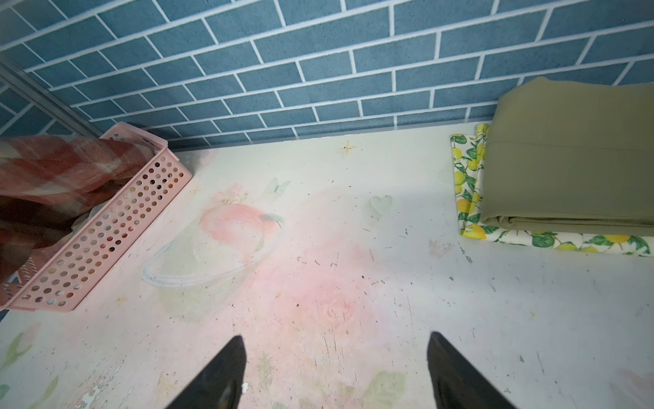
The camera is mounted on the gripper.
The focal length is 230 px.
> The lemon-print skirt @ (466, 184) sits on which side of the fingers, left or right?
right
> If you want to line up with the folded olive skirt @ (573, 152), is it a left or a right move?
right
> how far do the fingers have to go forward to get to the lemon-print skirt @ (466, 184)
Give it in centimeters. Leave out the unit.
25.1
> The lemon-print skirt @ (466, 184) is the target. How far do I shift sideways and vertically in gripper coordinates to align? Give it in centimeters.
right: 19.7, down: 2.8
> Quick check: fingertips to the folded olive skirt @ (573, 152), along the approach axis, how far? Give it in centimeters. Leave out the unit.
20.7
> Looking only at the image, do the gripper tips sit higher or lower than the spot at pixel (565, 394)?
higher
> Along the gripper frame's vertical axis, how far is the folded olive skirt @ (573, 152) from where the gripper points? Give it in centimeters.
up: 2.7
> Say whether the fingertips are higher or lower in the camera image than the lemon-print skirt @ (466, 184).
lower
